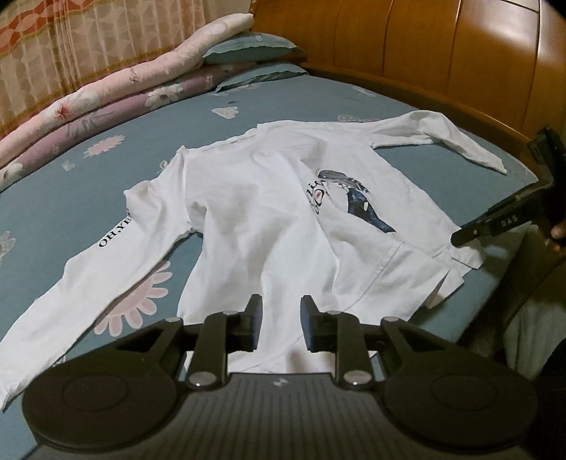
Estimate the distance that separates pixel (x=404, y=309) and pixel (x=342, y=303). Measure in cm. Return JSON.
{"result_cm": 6.1}
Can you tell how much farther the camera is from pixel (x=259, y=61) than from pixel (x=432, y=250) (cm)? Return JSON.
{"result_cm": 69.3}
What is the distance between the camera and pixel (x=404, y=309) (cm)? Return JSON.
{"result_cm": 21.0}
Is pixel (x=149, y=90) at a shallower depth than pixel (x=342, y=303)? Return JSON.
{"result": false}
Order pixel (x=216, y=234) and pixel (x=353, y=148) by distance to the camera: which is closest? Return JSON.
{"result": "pixel (x=216, y=234)"}
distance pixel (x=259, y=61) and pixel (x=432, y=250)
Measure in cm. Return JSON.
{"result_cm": 110.2}
